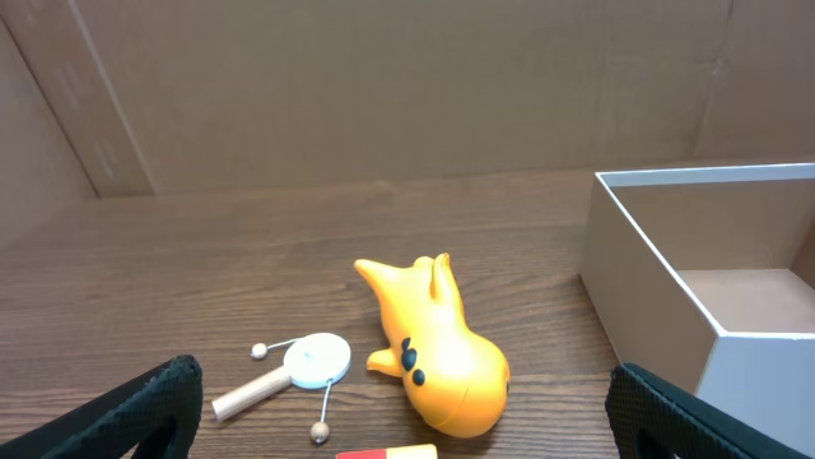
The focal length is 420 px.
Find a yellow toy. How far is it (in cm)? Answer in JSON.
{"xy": [448, 362], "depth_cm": 23.6}
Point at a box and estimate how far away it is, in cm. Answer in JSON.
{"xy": [697, 269], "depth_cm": 37.2}
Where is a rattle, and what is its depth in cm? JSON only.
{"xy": [318, 355], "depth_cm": 31.3}
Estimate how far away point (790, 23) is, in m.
0.50
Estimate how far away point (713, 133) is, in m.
0.57
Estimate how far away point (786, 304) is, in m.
0.33
